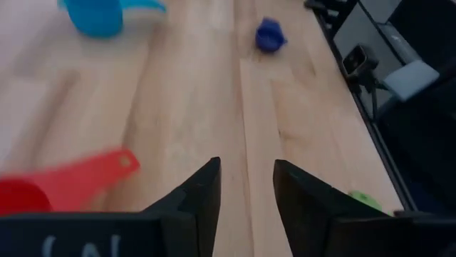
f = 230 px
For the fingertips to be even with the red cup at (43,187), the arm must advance 0.04 metres.
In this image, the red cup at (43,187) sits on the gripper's left.
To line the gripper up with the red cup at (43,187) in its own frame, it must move 0.04 metres down.
